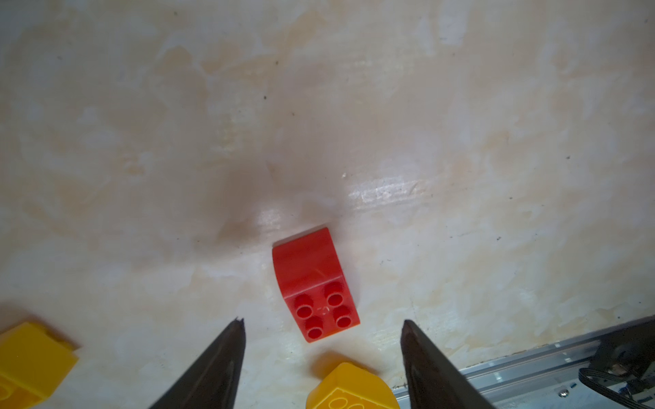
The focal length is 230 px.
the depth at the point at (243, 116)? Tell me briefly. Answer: 9.6 cm, roughly.
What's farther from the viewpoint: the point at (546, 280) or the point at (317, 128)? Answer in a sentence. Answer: The point at (546, 280) is deeper.
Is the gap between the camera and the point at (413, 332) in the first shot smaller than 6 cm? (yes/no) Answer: No
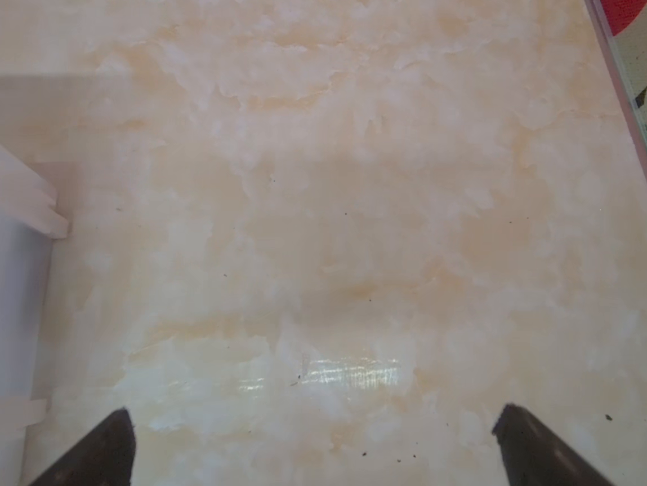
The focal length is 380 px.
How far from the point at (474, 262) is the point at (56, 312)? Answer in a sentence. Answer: I get 24.7 cm.
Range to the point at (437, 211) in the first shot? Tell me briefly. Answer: 12.9 cm, roughly.
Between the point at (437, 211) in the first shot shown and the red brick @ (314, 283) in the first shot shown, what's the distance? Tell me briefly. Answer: About 7.8 cm apart.
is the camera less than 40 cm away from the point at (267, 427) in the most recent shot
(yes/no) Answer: Yes
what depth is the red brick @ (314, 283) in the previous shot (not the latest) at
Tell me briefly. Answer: Roughly 11.2 cm.
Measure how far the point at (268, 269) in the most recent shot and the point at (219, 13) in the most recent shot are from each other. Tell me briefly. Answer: Somewhere around 18.8 cm.
